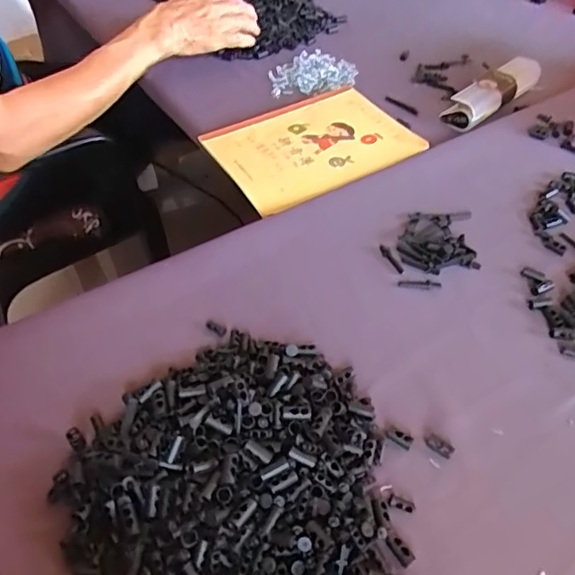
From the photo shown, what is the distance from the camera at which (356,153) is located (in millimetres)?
590

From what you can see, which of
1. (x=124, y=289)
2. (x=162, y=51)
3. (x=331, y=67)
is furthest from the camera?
(x=331, y=67)

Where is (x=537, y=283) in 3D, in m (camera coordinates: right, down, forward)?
(0.218, -0.003, 0.467)

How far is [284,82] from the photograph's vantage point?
2.267 feet

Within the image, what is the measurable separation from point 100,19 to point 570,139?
88.8cm

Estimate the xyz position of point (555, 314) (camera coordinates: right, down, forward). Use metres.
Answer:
(0.223, 0.022, 0.446)

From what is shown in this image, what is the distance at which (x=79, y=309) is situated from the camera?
421mm

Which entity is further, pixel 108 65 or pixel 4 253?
pixel 4 253

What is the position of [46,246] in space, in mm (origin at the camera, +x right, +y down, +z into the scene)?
(-340, -58, 757)

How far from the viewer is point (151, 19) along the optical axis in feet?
2.071

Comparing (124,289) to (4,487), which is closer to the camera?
(4,487)

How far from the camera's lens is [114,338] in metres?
0.408

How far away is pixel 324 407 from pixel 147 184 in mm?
985

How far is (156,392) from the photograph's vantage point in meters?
0.362

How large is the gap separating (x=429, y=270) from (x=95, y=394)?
0.951 feet

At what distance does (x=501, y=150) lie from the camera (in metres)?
0.597

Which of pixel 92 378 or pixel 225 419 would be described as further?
pixel 92 378

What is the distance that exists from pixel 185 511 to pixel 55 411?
0.388 feet

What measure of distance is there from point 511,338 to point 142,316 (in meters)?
0.295

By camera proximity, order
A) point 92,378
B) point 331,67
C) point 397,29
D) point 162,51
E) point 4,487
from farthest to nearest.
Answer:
point 397,29, point 331,67, point 162,51, point 92,378, point 4,487

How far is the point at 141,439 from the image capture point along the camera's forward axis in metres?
0.341

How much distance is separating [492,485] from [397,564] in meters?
0.083

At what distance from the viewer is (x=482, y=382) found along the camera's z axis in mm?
401
